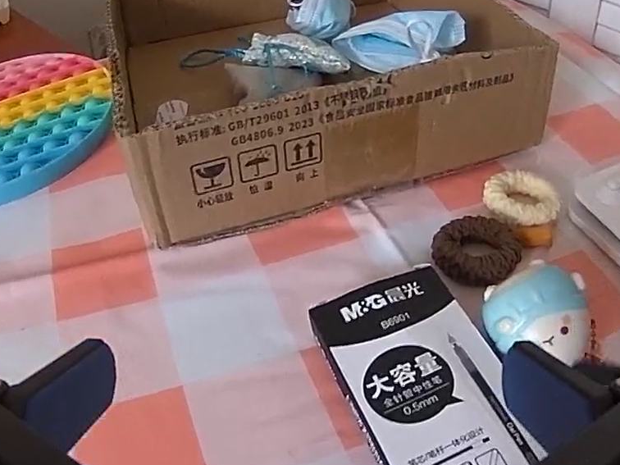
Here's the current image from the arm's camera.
Consider two statements: the rainbow pop-it is to the right of the blue-and-white plush toy, and the rainbow pop-it is to the left of the blue-and-white plush toy. Which statement fails, the first claim or the second claim?
the first claim
Would pulling the blue-and-white plush toy to the right bring it closer to the centre of the photo?
no
Suppose you trimmed away the right half of the picture. Would most of the cream scrunchie at column 521, row 199 remain?
no
With equal real widths, which would appear wider in the image: the cream scrunchie at column 521, row 199 or the blue-and-white plush toy?
the blue-and-white plush toy
Which side should I shove the rainbow pop-it from, right or left, so it slides out of the frame across the more distant side edge?
left
Sweeping sideways from the photo's centre, which direction gets you to the edge without ever passing the cream scrunchie at column 521, row 199, left or right?
left
